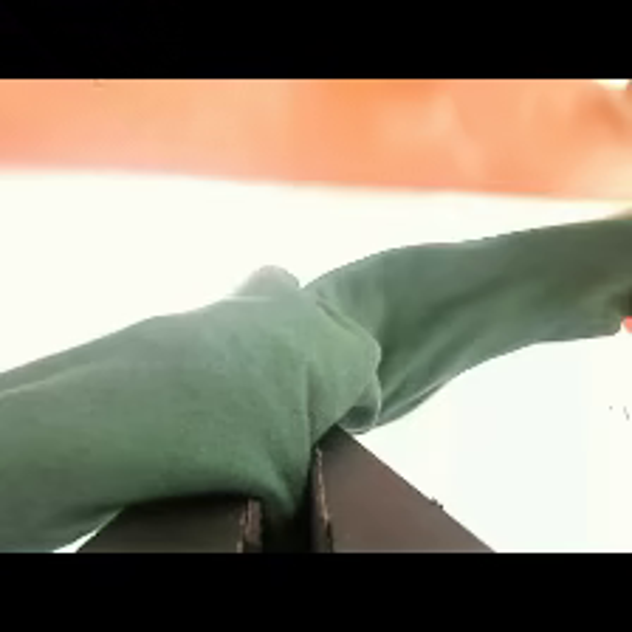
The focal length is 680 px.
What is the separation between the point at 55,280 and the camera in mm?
624

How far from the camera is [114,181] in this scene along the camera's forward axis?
709mm

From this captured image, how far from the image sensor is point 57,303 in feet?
2.014

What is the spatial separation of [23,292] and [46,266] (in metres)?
0.037

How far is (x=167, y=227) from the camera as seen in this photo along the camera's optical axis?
69.7 cm

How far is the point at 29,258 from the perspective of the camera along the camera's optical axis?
62.2cm

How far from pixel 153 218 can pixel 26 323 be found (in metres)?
0.179

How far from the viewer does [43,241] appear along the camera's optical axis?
25.11 inches

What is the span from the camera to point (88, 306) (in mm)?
629

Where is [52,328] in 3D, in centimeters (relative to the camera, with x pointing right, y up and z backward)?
(-21.4, -0.2, -59.9)

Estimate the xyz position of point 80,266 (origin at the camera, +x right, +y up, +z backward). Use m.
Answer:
(-0.204, 0.058, -0.645)

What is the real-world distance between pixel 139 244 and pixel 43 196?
101 mm

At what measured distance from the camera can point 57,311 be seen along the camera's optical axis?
0.610 metres

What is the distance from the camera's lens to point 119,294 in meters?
0.651

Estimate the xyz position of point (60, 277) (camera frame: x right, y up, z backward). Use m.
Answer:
(-0.217, 0.046, -0.628)
